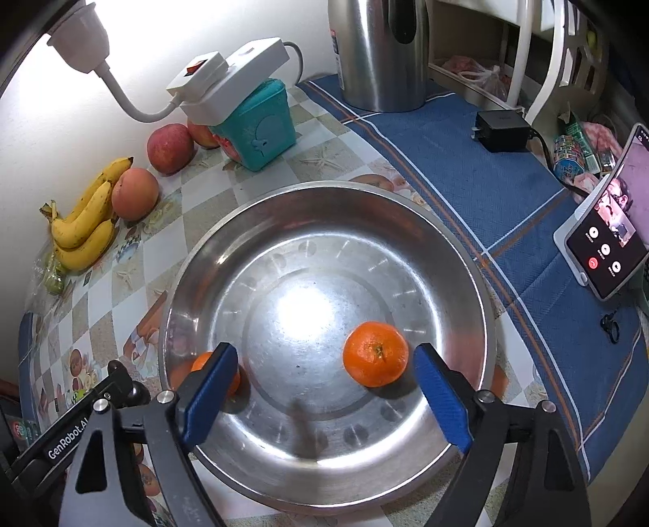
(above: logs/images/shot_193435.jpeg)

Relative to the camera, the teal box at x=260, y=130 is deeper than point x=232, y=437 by 7 cm.
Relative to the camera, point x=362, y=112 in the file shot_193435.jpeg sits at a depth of 27 cm.
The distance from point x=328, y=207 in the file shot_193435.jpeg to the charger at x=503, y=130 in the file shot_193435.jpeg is 23 cm.
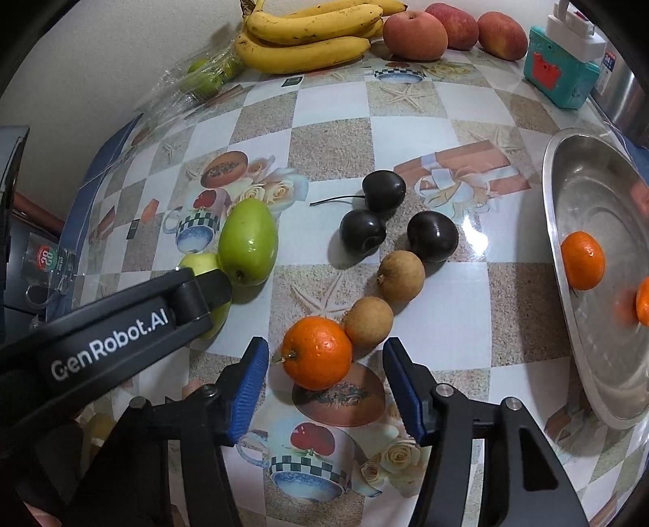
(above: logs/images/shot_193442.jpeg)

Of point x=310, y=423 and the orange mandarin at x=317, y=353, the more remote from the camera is point x=310, y=423.
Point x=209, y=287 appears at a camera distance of 11 cm.
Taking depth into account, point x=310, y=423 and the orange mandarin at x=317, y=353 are 6 cm apart.
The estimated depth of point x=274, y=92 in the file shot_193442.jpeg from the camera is 21 cm.
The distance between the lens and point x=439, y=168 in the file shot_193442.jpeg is 15 cm.
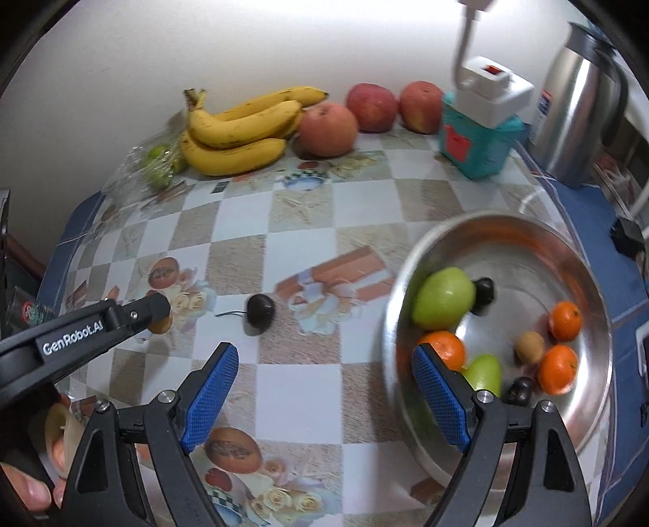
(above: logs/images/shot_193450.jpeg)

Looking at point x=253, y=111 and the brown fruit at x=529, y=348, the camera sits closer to the brown fruit at x=529, y=348.
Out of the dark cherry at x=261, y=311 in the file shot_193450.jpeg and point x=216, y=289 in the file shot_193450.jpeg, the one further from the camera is point x=216, y=289 in the file shot_193450.jpeg.
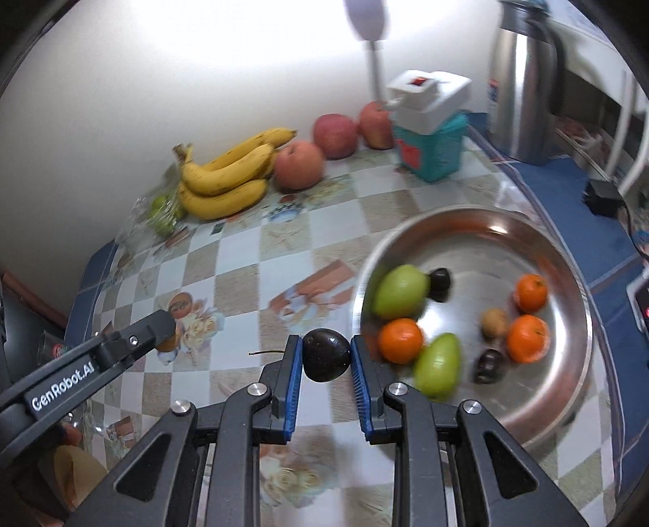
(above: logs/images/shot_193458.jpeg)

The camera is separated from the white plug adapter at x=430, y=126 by 20 cm.
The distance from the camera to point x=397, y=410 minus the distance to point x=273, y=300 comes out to -19 cm.
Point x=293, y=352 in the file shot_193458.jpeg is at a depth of 11 cm.
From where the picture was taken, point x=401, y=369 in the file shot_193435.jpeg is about 13 cm away.
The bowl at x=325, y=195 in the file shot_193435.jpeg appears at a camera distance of 19 cm.
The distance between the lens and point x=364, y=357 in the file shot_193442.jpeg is 13 cm.
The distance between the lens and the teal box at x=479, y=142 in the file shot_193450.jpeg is 19 cm.
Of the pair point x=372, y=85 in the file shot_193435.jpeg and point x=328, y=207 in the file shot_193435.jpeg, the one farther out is point x=372, y=85 in the file shot_193435.jpeg.
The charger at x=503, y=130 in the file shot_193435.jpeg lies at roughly 19 cm from the camera.
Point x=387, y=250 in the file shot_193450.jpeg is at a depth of 21 cm.
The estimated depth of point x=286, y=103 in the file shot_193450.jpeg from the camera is 25 cm.
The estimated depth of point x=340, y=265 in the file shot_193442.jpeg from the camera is 15 cm.
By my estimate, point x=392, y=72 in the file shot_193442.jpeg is 18 cm from the camera.
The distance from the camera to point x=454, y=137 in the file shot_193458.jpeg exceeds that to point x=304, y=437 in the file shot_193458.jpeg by 5 cm.
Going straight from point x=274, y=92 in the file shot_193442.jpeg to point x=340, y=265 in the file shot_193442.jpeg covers 21 cm.
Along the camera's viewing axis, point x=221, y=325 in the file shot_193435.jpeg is 19 cm out.
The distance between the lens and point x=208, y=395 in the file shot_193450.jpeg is 8 cm.
